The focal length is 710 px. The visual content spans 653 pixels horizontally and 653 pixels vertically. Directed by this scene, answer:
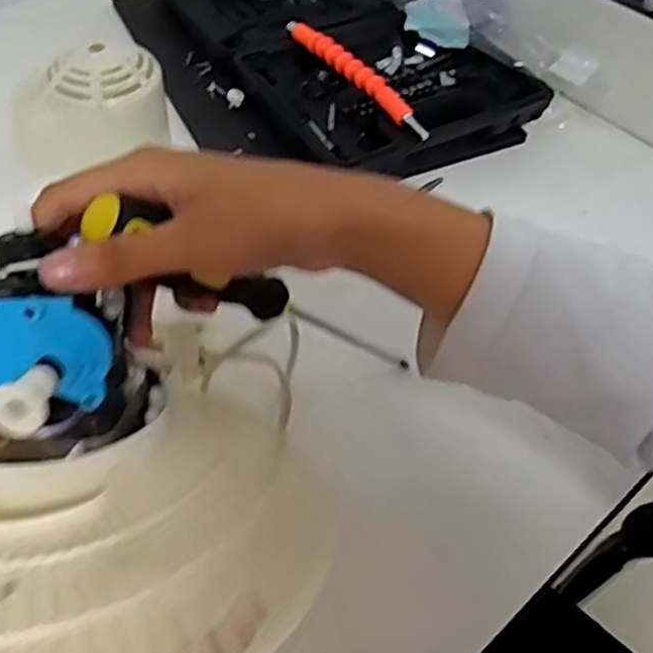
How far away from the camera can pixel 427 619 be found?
0.42m

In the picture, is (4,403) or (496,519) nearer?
(4,403)

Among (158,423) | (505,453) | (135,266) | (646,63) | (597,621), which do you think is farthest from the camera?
(597,621)

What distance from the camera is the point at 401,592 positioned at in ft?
1.39

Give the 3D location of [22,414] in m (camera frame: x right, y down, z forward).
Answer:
(-0.093, 0.027, 0.216)

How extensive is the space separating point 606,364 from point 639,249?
34.5 centimetres

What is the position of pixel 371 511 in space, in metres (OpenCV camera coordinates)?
(0.027, 0.110, 0.430)

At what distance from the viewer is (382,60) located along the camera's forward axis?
600 millimetres

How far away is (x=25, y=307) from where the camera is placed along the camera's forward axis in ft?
0.80

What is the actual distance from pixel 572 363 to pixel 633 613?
42.8cm

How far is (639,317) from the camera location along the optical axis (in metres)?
0.28

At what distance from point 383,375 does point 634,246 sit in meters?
0.30

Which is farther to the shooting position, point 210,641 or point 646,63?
point 646,63

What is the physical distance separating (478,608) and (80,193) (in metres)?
0.31

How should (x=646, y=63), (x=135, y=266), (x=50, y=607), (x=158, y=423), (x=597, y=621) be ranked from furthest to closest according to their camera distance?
(x=597, y=621)
(x=646, y=63)
(x=158, y=423)
(x=135, y=266)
(x=50, y=607)

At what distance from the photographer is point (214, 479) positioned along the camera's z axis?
28.1 cm

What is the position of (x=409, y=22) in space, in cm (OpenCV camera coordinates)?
(7.3, -26.7, 61.3)

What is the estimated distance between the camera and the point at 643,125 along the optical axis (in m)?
0.58

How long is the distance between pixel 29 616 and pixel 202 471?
0.284ft

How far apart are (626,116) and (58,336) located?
1.696 feet

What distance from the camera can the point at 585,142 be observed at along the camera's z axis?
588 mm

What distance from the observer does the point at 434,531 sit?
42.3 cm
